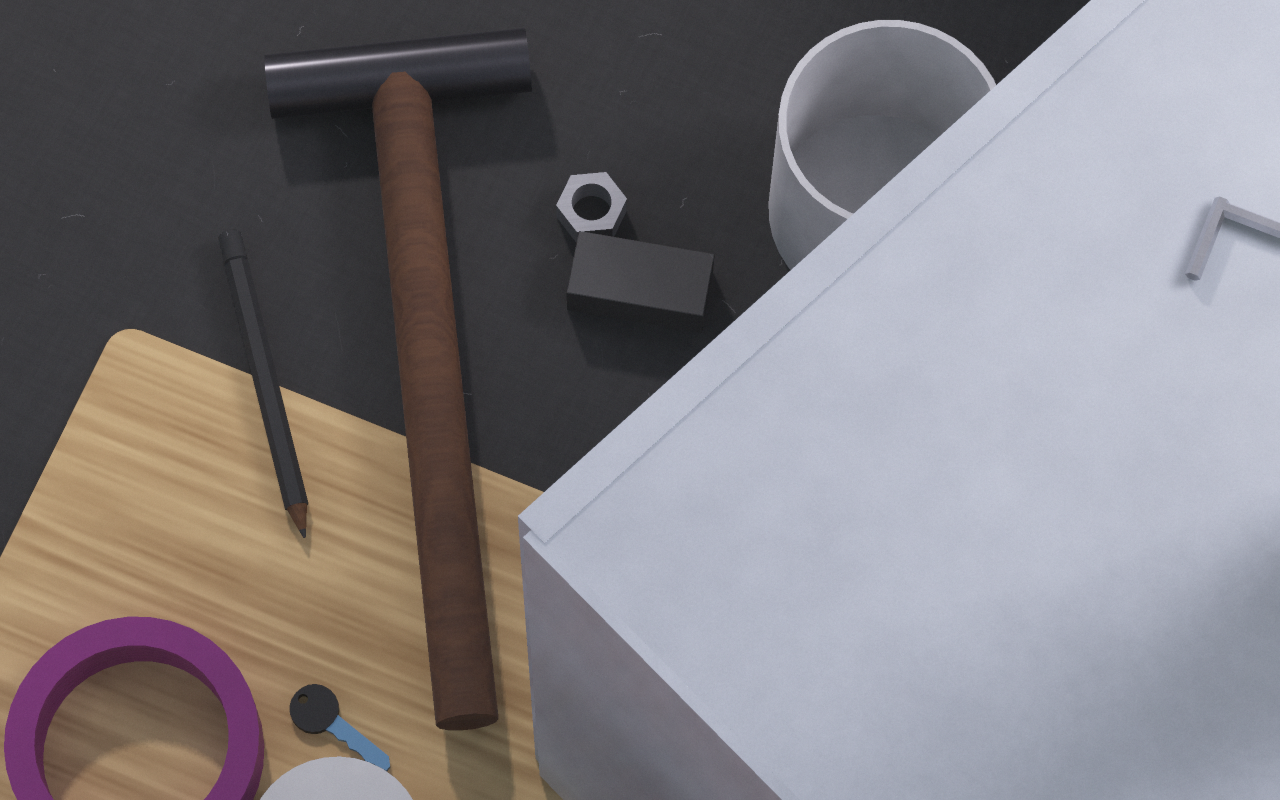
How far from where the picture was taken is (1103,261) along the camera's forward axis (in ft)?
3.806

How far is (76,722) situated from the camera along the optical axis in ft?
4.706

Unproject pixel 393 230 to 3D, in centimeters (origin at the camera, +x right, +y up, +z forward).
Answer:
(-10.2, 7.0, 148.2)

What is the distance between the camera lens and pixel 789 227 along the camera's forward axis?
4.821ft

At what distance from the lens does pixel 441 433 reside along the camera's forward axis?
1.450m

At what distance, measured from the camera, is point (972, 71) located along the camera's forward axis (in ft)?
4.734

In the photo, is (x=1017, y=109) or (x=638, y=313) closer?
(x=1017, y=109)

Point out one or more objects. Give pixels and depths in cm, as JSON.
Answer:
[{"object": "hammer", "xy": [423, 313], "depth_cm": 146.7}, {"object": "pencil", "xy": [264, 377], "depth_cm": 147.4}]

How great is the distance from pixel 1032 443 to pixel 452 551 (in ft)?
1.174

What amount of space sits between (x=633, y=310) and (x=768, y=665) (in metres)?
0.391

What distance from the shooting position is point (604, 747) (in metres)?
1.274

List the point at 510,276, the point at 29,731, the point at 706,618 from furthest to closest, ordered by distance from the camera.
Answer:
the point at 510,276 → the point at 29,731 → the point at 706,618

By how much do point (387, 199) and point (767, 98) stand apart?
0.559 feet

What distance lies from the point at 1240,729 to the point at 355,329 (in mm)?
507

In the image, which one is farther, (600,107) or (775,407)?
(600,107)

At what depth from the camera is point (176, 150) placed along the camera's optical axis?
59.84 inches

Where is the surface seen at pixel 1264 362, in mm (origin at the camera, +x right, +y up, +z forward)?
(200, 12, 1149)

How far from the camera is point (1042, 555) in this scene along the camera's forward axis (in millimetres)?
1127
